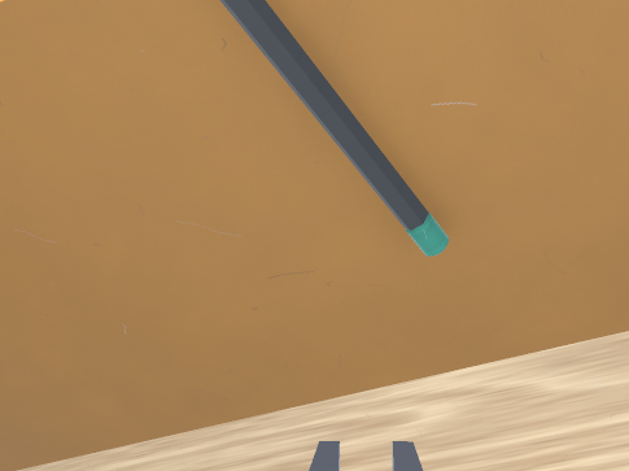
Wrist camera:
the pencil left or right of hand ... Left.
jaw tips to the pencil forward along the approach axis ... 114 mm.
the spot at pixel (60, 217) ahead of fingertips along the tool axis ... 126 mm.
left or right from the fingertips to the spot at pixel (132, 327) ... Left.
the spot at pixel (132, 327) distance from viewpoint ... 265 mm.
